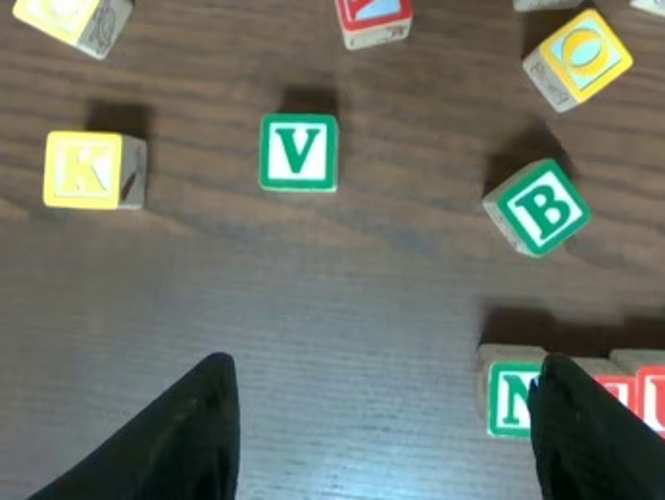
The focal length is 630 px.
To grasp the yellow cube at pixel column 579, row 60, what opening width is needed? Measure in centimeters.
Answer: Approximately 3.7 cm.
What depth does the camera see the yellow cube at pixel column 579, row 60 at? Measure in centimeters.
Answer: 25.6 cm or so.
